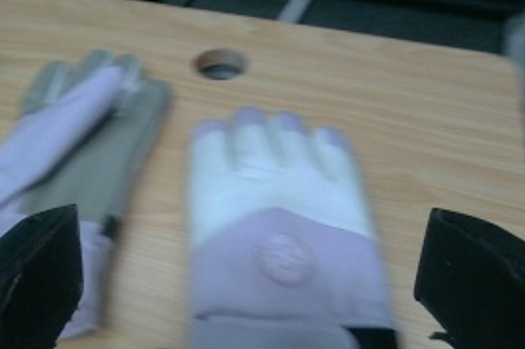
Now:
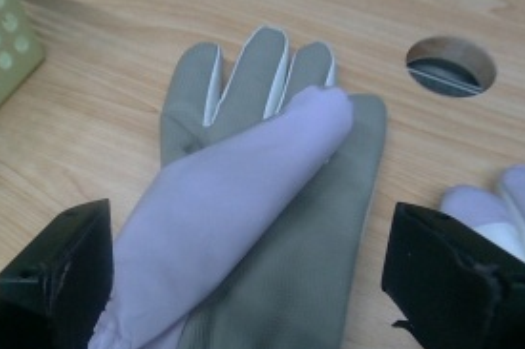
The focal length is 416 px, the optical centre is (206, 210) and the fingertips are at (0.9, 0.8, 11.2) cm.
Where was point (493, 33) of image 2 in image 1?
[250, 44]
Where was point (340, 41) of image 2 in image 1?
[152, 56]
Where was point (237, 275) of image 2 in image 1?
[58, 174]
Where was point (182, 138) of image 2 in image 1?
[30, 109]
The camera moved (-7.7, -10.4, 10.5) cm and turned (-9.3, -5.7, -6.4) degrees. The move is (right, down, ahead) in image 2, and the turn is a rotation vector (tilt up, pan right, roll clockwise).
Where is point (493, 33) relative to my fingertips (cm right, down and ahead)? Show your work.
In image 1: (250, 44)
Lens distortion: small
Without the rotation = (250, 44) rotated by (9.3, 5.7, 6.4) degrees = (322, -35)
Parallax in x = 322 - 493 = -171 px
Pixels from centre = 322 - 206 = 116 px
Depth = (focal length * move right - pixels from centre * move ahead) / parallax = (416 * (-7.7) - 116 * 10.5) / (-171) = (-3203.2 - 1218) / (-171) = -4421.2 / (-171) = 25.9 cm
Right of the camera: about 18.1 cm
Down from the camera: about -11.2 cm
From the fingertips = (right, down, depth) - fingertips = (18.1, -11.2, 25.9) - (0.9, 0.8, 11.2) = (17.2, -12.0, 14.7) cm
Between the fingers? no
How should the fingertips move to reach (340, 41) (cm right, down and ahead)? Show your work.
In image 1: (152, 56)
Lens distortion: small
Without the rotation = (152, 56) rotated by (9.3, 5.7, 6.4) degrees = (214, -28)
Parallax in x = 214 - 340 = -126 px
Pixels from centre = 214 - 206 = 8 px
Depth = (focal length * move right - pixels from centre * move ahead) / parallax = (416 * (-7.7) - 8 * 10.5) / (-126) = (-3203.2 - 84) / (-126) = -3287.2 / (-126) = 26.1 cm
Right of the camera: about 8.5 cm
Down from the camera: about -10.7 cm
From the fingertips = (right, down, depth) - fingertips = (8.5, -10.7, 26.1) - (0.9, 0.8, 11.2) = (7.6, -11.5, 14.9) cm
Between the fingers? no
